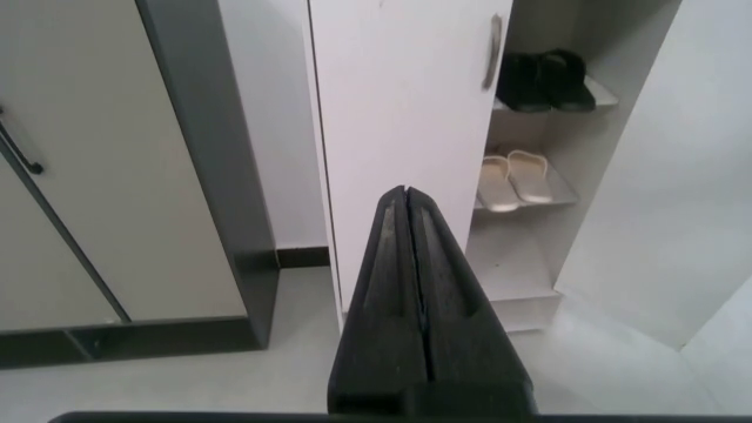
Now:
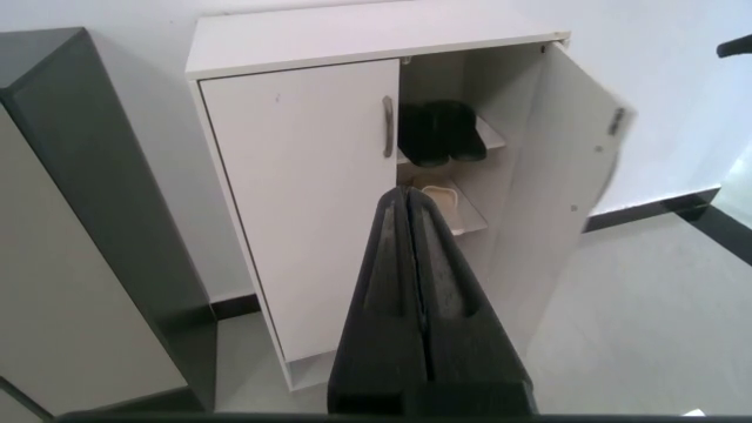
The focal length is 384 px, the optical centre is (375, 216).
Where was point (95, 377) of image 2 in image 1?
[167, 289]
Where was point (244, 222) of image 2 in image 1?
[330, 143]
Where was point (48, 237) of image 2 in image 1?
[149, 130]
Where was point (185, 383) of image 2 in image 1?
[245, 313]
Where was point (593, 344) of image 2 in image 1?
[684, 359]
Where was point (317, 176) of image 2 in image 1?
[411, 101]
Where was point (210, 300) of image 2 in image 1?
[277, 246]
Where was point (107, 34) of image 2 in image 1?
out of view
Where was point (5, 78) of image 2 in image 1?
out of view
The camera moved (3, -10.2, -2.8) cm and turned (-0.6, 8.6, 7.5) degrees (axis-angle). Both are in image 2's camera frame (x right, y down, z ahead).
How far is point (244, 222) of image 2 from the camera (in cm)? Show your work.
In image 1: (330, 143)
Lens distortion: small
Without the rotation = (330, 143) rotated by (0.6, -8.6, -7.5) degrees = (260, 147)
Shift in y = 147 - 222 = -75 px
Pixels from centre = 147 - 216 = -69 px
Depth = (focal length × move down - pixels from centre × move ahead) / shift = (384 × (-10.2) - (-69) × (-2.8)) / (-75) = (-3916.8 - 193.2) / (-75) = -4110 / (-75) = 54.8 cm
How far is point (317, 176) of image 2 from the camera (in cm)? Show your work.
In image 1: (411, 101)
Lens distortion: small
Without the rotation = (411, 101) rotated by (0.6, -8.6, -7.5) degrees = (338, 97)
Shift in y = 97 - 176 = -79 px
Pixels from centre = 97 - 216 = -119 px
Depth = (focal length × move down - pixels from centre × move ahead) / shift = (384 × (-10.2) - (-119) × (-2.8)) / (-79) = (-3916.8 - 333.2) / (-79) = -4250 / (-79) = 53.8 cm
